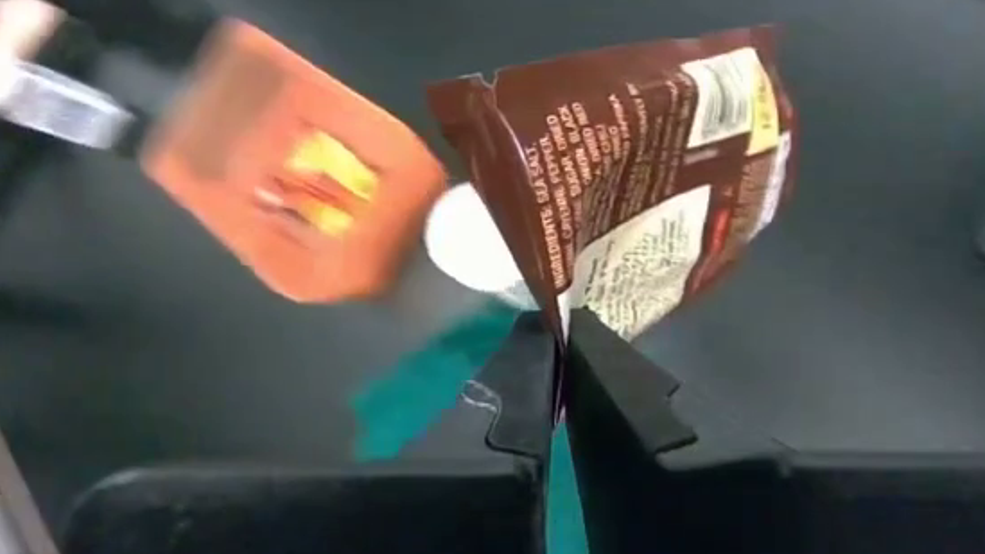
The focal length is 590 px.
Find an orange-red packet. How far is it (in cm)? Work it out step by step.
Pixel: (307, 178)
Endpoints: (179, 103), (406, 250)
Size in pixels = sqrt((406 - 179)^2 + (250 - 103)^2) = 270 px
Actual size ≈ 19.9 cm
Distance = focal length * actual size / size in pixels = 590 * 19.9 / 270 = 43.5 cm
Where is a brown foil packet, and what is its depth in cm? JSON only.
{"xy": [623, 142], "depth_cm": 10.2}
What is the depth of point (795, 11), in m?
0.35
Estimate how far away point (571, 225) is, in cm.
9.6
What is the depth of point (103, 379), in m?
0.48
